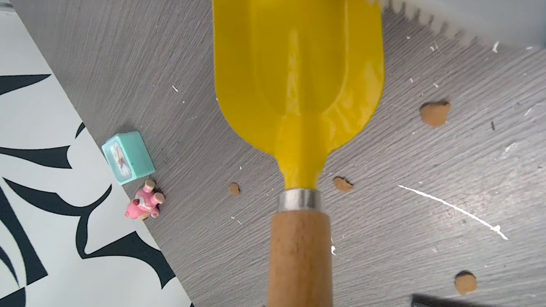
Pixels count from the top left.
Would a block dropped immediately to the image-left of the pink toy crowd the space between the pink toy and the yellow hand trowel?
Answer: no
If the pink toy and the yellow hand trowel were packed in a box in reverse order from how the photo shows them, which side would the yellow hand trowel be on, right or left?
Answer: left
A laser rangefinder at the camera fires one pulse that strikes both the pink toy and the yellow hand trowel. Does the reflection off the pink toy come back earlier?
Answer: no
